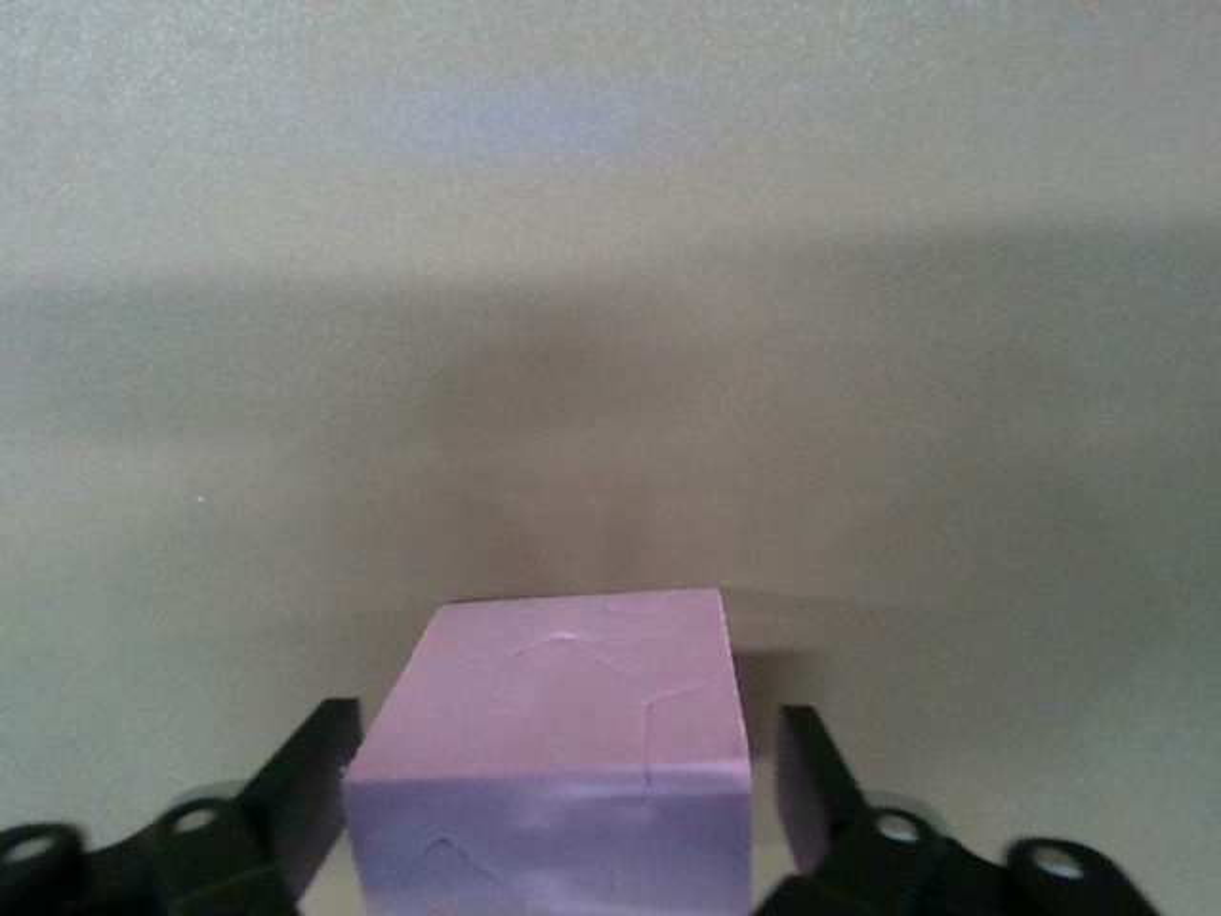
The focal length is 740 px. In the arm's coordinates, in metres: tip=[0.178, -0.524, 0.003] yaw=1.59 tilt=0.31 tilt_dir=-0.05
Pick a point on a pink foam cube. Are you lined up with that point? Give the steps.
Pink foam cube: at (556, 754)
Going straight down, the gripper lands at: (574, 704)
Gap right in the image ~ 0.003 m
Gap up in the image ~ 0.038 m (as if seen from straight overhead; perspective puts the point's pixel below the landing spot)
Image right, in the arm's axes = (cos(yaw), sin(yaw)) = (cos(1.59), sin(1.59)) = (-0.019, 1.000)
Image up, in the arm's axes = (-sin(yaw), cos(yaw)) = (-1.000, -0.019)
Move = gap right * image right + gap up * image up = 0.003 * (-0.019, 1.000) + 0.038 * (-1.000, -0.019) = (-0.038, 0.002) m
New position = tip + move = (0.178, -0.524) + (-0.038, 0.002) = (0.140, -0.522) m
Length of the move = sqrt((-0.038)**2 + 0.002**2) = 0.038 m
Lined up (within 0.02 m)? 0.038 >= 0.02, so no
